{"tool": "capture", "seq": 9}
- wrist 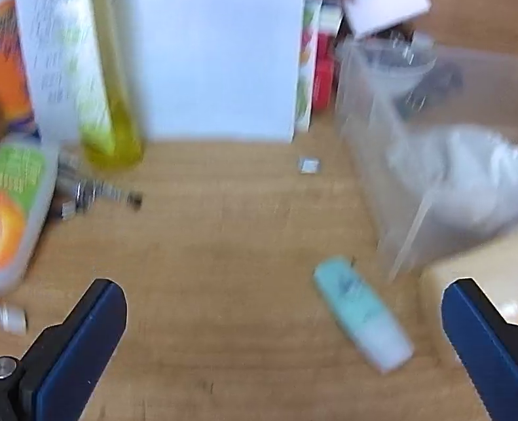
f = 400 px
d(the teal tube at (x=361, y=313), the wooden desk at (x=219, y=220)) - 10.9 centimeters
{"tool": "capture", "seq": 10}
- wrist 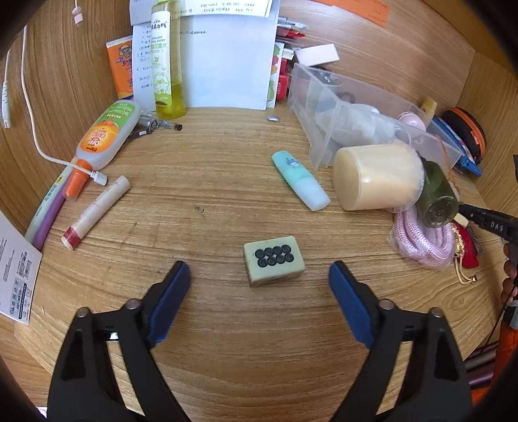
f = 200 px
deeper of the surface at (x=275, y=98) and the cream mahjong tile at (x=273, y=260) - The surface at (x=275, y=98)
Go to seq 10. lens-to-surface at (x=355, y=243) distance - 14.7 centimeters
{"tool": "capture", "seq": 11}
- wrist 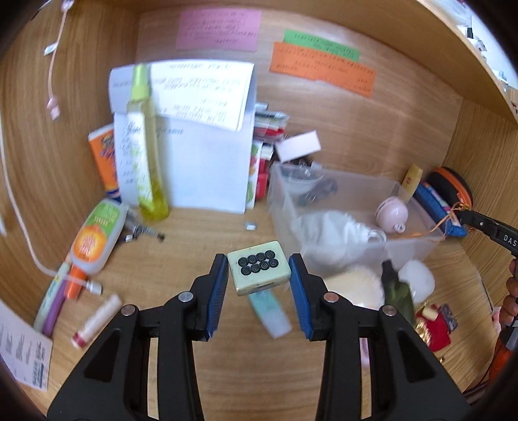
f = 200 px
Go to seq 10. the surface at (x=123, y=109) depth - 18.2 centimeters
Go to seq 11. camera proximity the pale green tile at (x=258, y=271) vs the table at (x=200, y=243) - The pale green tile
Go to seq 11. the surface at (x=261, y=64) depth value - 28.2 centimeters
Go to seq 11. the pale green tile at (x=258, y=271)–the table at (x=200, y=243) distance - 16.1 centimeters
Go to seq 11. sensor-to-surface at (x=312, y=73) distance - 29.0 centimeters
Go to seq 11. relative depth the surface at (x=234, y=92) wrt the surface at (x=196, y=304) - 9.1 centimeters
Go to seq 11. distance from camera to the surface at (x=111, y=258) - 20.1 centimeters
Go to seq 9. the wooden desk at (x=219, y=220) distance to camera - 26.0 centimeters
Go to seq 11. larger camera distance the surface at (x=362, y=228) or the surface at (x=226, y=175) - The surface at (x=226, y=175)
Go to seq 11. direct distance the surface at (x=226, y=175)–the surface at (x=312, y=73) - 24.6 centimeters
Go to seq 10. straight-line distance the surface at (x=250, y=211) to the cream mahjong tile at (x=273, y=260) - 5.2 centimeters
